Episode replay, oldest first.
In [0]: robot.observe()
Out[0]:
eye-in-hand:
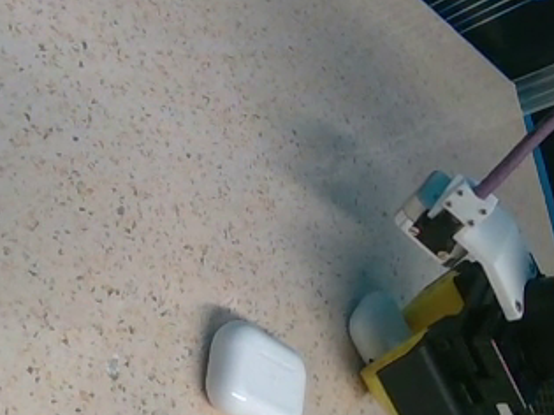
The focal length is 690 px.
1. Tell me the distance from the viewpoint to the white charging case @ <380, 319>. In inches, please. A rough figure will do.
Along the camera's viewing axis, the white charging case @ <380, 319> is 17 inches out.
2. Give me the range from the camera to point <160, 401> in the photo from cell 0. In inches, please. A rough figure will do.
In camera coordinates, point <160, 401> in the photo from cell 0 has a depth of 12 inches.
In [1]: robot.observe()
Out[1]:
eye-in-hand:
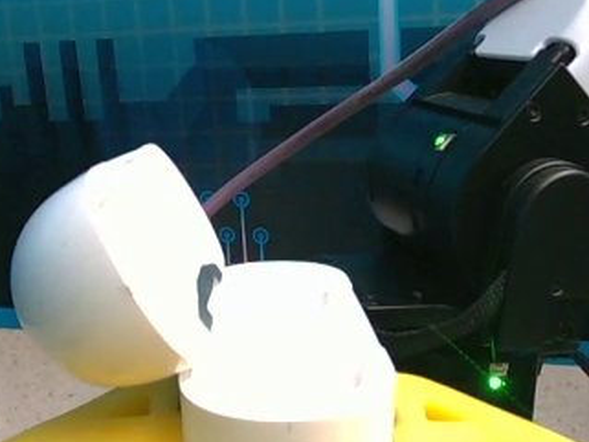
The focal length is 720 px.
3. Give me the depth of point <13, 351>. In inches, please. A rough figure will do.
Point <13, 351> is at a depth of 28 inches.
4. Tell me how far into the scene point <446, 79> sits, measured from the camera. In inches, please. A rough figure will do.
In camera coordinates, point <446, 79> has a depth of 10 inches.
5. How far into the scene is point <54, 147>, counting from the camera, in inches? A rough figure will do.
Relative to the camera, point <54, 147> sits at a depth of 30 inches.
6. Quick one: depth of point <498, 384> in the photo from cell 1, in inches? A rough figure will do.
Point <498, 384> in the photo from cell 1 lies at roughly 9 inches from the camera.
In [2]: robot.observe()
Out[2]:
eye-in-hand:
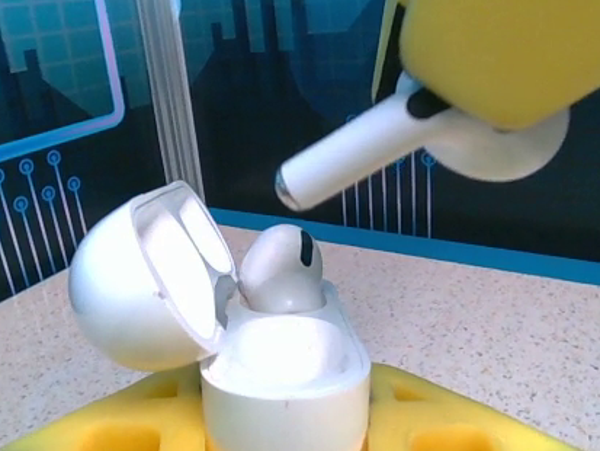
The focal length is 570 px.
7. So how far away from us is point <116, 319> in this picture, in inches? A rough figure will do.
Point <116, 319> sits 3 inches from the camera.
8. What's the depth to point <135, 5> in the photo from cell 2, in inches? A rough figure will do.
The range from the camera to point <135, 5> in the photo from cell 2 is 29 inches.
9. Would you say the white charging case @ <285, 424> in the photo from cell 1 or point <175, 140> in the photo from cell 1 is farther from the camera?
Looking at the white charging case @ <285, 424> in the photo from cell 1 and point <175, 140> in the photo from cell 1, the one further back is point <175, 140> in the photo from cell 1.
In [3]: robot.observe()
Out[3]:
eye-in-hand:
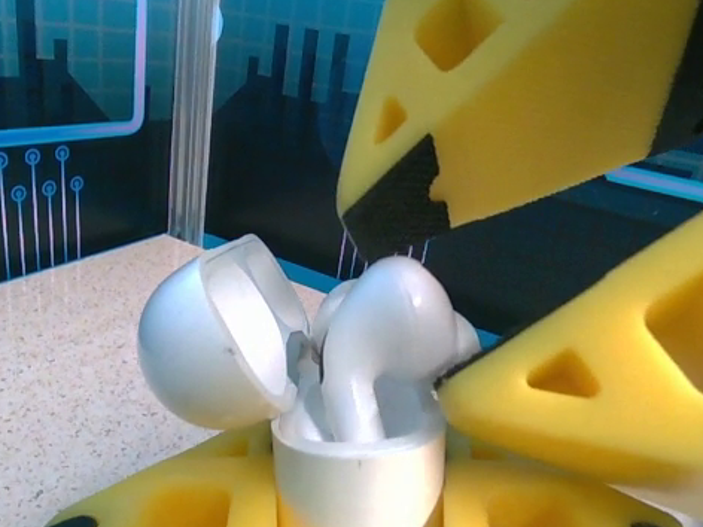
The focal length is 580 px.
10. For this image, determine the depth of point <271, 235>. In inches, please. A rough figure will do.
The image puts point <271, 235> at a depth of 32 inches.
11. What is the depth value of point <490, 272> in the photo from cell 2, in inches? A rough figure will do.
Measured from the camera, point <490, 272> in the photo from cell 2 is 22 inches away.
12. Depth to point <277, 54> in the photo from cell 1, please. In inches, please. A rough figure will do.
The image puts point <277, 54> in the photo from cell 1 at a depth of 27 inches.
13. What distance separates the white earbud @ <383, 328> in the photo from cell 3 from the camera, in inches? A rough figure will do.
From the look of it, the white earbud @ <383, 328> in the photo from cell 3 is 3 inches from the camera.
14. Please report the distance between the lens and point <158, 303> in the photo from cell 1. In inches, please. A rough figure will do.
The distance between the lens and point <158, 303> in the photo from cell 1 is 3 inches.
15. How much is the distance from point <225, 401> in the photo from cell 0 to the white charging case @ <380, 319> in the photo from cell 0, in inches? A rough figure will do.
The Euclidean distance from point <225, 401> in the photo from cell 0 to the white charging case @ <380, 319> in the photo from cell 0 measures 6 inches.
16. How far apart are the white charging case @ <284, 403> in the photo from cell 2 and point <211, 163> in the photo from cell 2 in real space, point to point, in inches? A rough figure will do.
The straight-line distance between the white charging case @ <284, 403> in the photo from cell 2 and point <211, 163> in the photo from cell 2 is 30 inches.
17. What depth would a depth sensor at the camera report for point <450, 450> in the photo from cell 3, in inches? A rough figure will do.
Point <450, 450> in the photo from cell 3 sits 3 inches from the camera.
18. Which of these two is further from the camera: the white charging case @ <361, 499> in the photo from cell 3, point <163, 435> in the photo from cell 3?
Between point <163, 435> in the photo from cell 3 and the white charging case @ <361, 499> in the photo from cell 3, the one that lies farther from the camera is point <163, 435> in the photo from cell 3.
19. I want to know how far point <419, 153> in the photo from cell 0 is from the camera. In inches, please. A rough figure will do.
Relative to the camera, point <419, 153> in the photo from cell 0 sits at a depth of 24 inches.
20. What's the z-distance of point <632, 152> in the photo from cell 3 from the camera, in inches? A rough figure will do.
Point <632, 152> in the photo from cell 3 is at a depth of 4 inches.
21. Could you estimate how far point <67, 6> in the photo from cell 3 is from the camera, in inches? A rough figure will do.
The z-distance from the camera to point <67, 6> in the photo from cell 3 is 24 inches.
